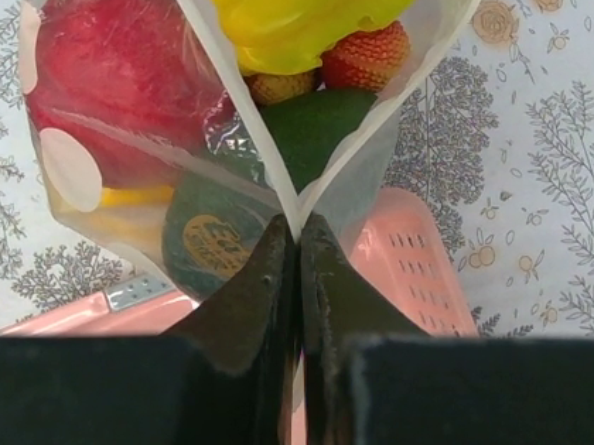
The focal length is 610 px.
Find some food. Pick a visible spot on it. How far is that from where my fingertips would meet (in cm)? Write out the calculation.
Where the fingertips would meet: at (299, 227), depth ≈ 14.9 cm
Food: at (361, 64), depth ≈ 18.3 cm
Ahead = object depth − fingertip depth = 18.3 − 14.9 = 3.4 cm
Right of the fingertips ≈ 1.8 cm
Down from the fingertips ≈ -4.5 cm
Total distance = √(ahead² + right² + down²) = √(3.4² + 1.8² + (-4.5)²) = 5.9 cm
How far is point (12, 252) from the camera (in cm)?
33.3
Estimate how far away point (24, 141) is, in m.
0.340
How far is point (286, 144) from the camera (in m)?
0.167
